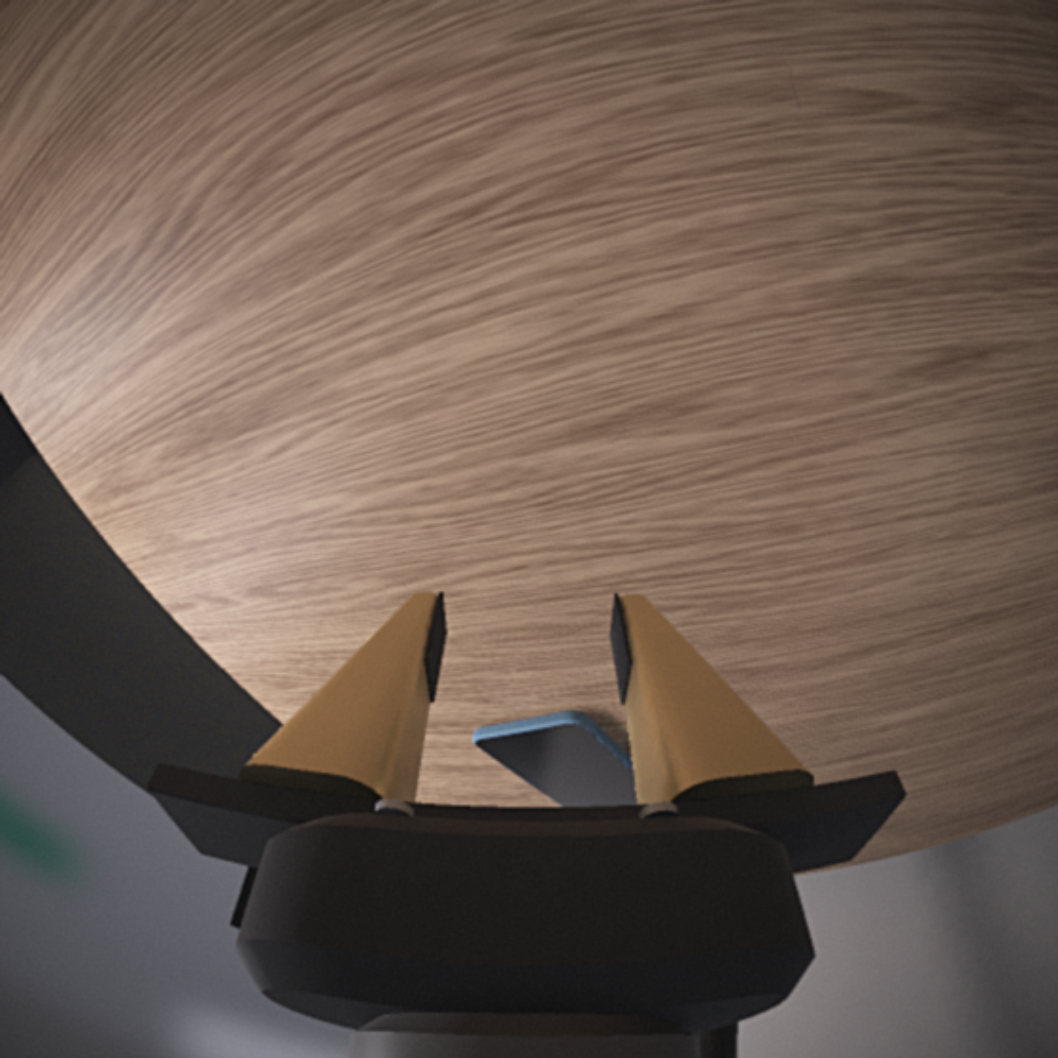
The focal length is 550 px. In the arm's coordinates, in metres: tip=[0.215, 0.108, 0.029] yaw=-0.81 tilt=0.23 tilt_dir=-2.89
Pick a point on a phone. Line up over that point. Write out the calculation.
Phone: pixel (563, 758)
Spot straight below the gripper: (554, 450)
Gap right in the image ≈ 0.014 m
Gap up in the image ≈ -0.207 m
Image right, in the arm's axes = (cos(yaw), sin(yaw)) = (cos(-0.81), sin(-0.81)) = (0.689, -0.724)
Image up, in the arm's axes = (-sin(yaw), cos(yaw)) = (0.724, 0.689)
Move = gap right × image right + gap up × image up = 0.014 × (0.689, -0.724) + (-0.207) × (0.724, 0.689) = (-0.140, -0.153) m
New position = tip + move = (0.215, 0.108) + (-0.140, -0.153) = (0.075, -0.045) m
Distance to move = √((-0.140)² + (-0.153)²) = 0.207 m
Lined up already (within 0.02 m)? 0.207 ≥ 0.02, so no
